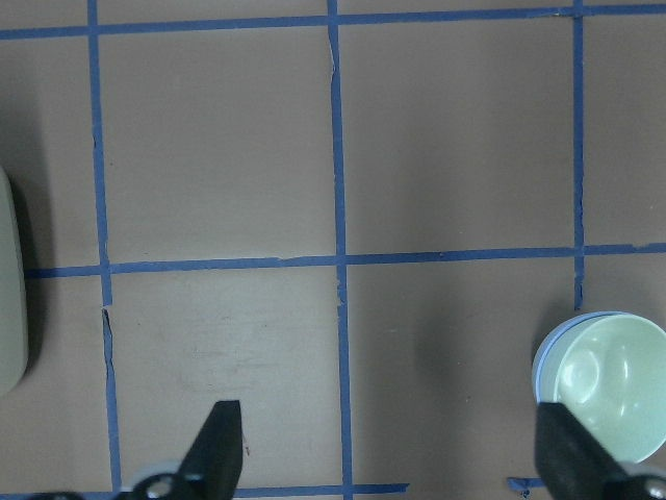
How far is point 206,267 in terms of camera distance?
1.627ft

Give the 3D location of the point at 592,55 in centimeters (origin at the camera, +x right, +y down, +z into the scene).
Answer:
(25.5, -19.5, 47.8)

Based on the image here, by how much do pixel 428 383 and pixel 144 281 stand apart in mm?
312

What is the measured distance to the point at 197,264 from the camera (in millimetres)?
496

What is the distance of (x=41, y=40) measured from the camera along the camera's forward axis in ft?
1.59

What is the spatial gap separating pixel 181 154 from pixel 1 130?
0.19 metres

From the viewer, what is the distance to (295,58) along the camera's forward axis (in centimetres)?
48.3

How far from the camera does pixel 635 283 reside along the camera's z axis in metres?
0.49

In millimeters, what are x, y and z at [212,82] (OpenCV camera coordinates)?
(-123, -170, 486)

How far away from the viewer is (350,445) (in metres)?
0.50

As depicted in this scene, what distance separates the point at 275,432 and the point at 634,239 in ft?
1.37

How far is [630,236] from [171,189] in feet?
1.54

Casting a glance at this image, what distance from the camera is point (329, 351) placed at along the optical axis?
0.50 metres

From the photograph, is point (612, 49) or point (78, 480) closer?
point (612, 49)

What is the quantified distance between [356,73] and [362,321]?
0.25m

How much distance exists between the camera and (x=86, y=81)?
48.7 cm

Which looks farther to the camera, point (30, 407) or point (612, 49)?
point (30, 407)

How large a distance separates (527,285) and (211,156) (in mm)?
347

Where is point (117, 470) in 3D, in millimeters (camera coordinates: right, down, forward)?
(-231, 231, 510)

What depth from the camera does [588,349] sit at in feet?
1.58
